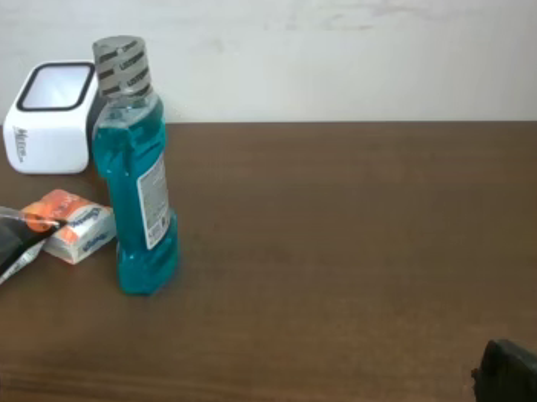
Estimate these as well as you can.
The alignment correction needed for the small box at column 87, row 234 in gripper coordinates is 11.7 cm to the left and 12.9 cm down.
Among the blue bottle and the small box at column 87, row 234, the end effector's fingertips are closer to the blue bottle.
